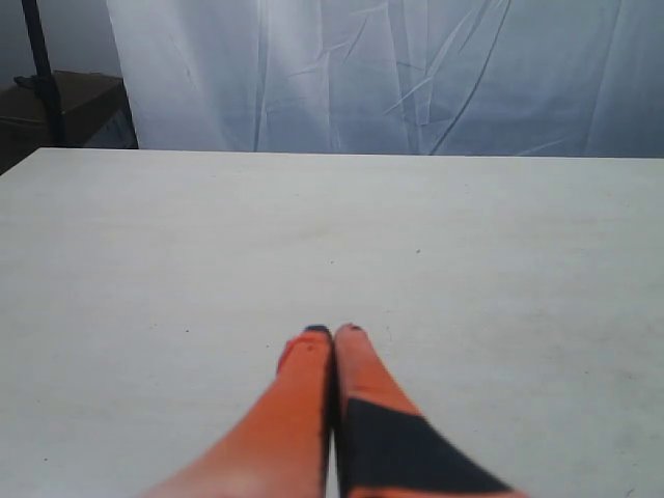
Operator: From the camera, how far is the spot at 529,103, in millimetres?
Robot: 792 millimetres
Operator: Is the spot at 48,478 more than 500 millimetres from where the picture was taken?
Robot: no
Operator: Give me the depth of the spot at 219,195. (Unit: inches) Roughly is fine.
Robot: 23 inches
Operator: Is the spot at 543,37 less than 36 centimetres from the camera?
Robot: no
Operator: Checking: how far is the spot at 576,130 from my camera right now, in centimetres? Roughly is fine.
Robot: 81 centimetres
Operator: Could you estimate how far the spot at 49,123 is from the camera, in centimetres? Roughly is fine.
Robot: 80 centimetres
